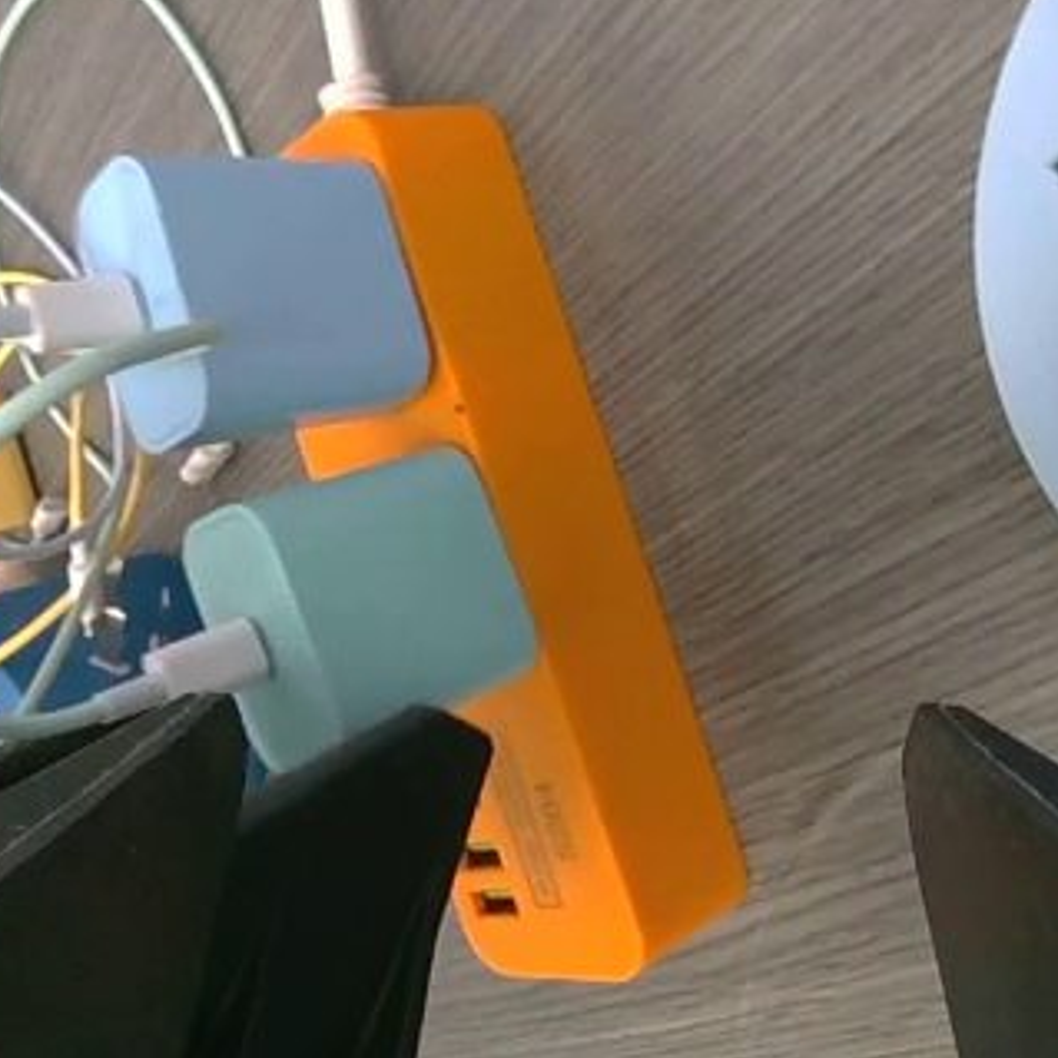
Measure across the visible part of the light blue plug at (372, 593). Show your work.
True size ≈ 4.2 cm
Endpoints: (263, 636), (501, 543)
Size in the image = √((501 - 263)² + (636 - 543)²) = 256 px
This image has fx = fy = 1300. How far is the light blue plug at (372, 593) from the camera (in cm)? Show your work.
Distance = focal length · true size / size in the image = 1300 · 4.2 / 256 = 21.3 cm
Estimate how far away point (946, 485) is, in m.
0.193
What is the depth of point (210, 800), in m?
0.136
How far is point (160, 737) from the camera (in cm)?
12.3
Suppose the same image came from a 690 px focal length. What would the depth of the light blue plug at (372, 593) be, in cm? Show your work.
Distance = focal length · true size / size in the image = 690 · 4.2 / 256 = 11.3 cm
